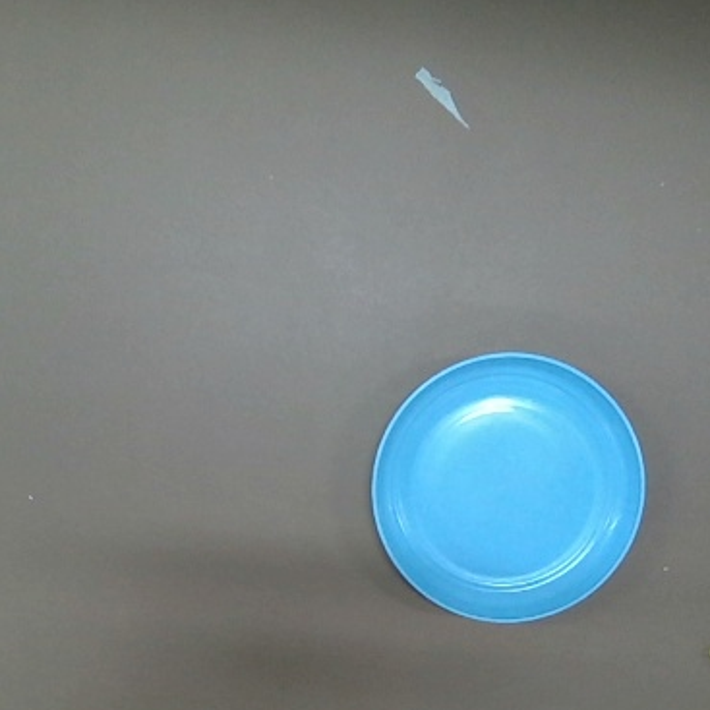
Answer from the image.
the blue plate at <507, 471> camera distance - 559 mm
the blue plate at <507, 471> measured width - 196 mm
